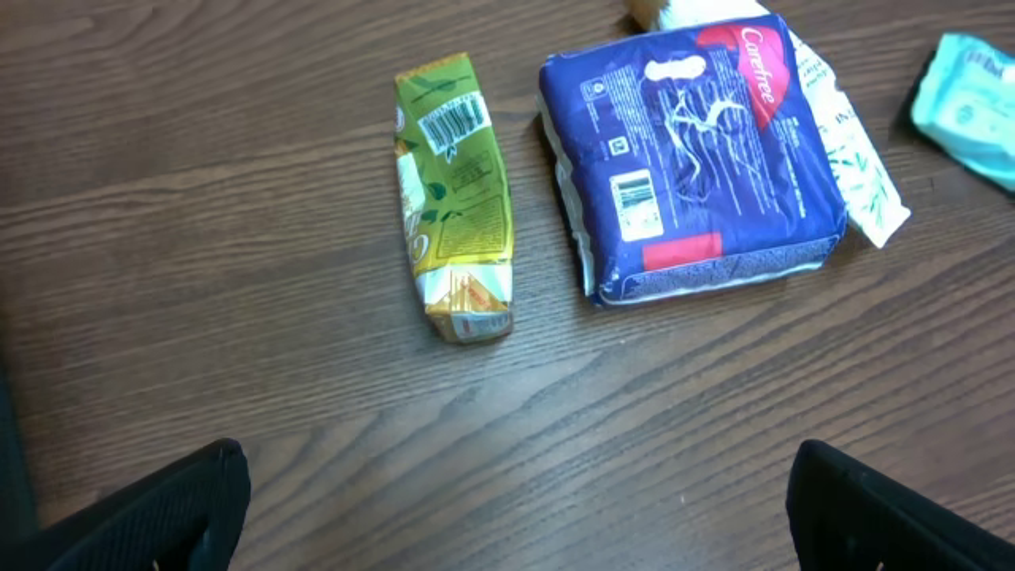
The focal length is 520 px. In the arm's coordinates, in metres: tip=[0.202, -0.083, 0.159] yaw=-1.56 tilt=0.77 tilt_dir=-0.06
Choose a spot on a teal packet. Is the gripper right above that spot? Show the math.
Teal packet: pixel (963, 108)
Where the gripper would land: (485, 457)
Error right in the image ≈ 0.283 m
Error up in the image ≈ 0.199 m
Image right, in the arm's axes = (cos(yaw), sin(yaw)) = (cos(-1.56), sin(-1.56)) = (0.011, -1.000)
Image up, in the arm's axes = (-sin(yaw), cos(yaw)) = (1.000, 0.011)
Move = error right * image right + error up * image up = 0.283 * (0.011, -1.000) + 0.199 * (1.000, 0.011) = (0.202, -0.281) m
Target = tip + move = (0.202, -0.083) + (0.202, -0.281) = (0.404, -0.364) m
Length of the move = sqrt(0.202^2 + (-0.281)^2) = 0.346 m
Lined up (within 0.02 m)? 0.346 >= 0.02, so no
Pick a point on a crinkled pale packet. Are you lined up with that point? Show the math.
Crinkled pale packet: pixel (879, 213)
Where the gripper would land: (485, 457)
Error right in the image ≈ 0.205 m
Error up in the image ≈ 0.122 m
Image right, in the arm's axes = (cos(yaw), sin(yaw)) = (cos(-1.56), sin(-1.56)) = (0.011, -1.000)
Image up, in the arm's axes = (-sin(yaw), cos(yaw)) = (1.000, 0.011)
Move = error right * image right + error up * image up = 0.205 * (0.011, -1.000) + 0.122 * (1.000, 0.011) = (0.124, -0.204) m
Target = tip + move = (0.202, -0.083) + (0.124, -0.204) = (0.326, -0.287) m
Length of the move = sqrt(0.124^2 + (-0.204)^2) = 0.239 m
Lined up (within 0.02 m)? 0.239 >= 0.02, so no
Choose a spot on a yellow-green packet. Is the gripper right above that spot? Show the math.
Yellow-green packet: pixel (452, 175)
Where the gripper would land: (485, 457)
Error right in the image ≈ -0.019 m
Error up in the image ≈ 0.132 m
Image right, in the arm's axes = (cos(yaw), sin(yaw)) = (cos(-1.56), sin(-1.56)) = (0.011, -1.000)
Image up, in the arm's axes = (-sin(yaw), cos(yaw)) = (1.000, 0.011)
Move = error right * image right + error up * image up = -0.019 * (0.011, -1.000) + 0.132 * (1.000, 0.011) = (0.132, 0.020) m
Target = tip + move = (0.202, -0.083) + (0.132, 0.020) = (0.334, -0.063) m
Length of the move = sqrt(0.132^2 + 0.020^2) = 0.134 m
Lined up (within 0.02 m)? 0.134 >= 0.02, so no
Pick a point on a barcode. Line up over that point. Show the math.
Barcode: pixel (460, 118)
Where the gripper would land: (485, 457)
Error right in the image ≈ -0.015 m
Error up in the image ≈ 0.152 m
Image right, in the arm's axes = (cos(yaw), sin(yaw)) = (cos(-1.56), sin(-1.56)) = (0.011, -1.000)
Image up, in the arm's axes = (-sin(yaw), cos(yaw)) = (1.000, 0.011)
Move = error right * image right + error up * image up = -0.015 * (0.011, -1.000) + 0.152 * (1.000, 0.011) = (0.152, 0.017) m
Target = tip + move = (0.202, -0.083) + (0.152, 0.017) = (0.354, -0.066) m
Length of the move = sqrt(0.152^2 + 0.017^2) = 0.153 m
Lined up to begin with (within 0.02 m)? 0.153 >= 0.02, so no
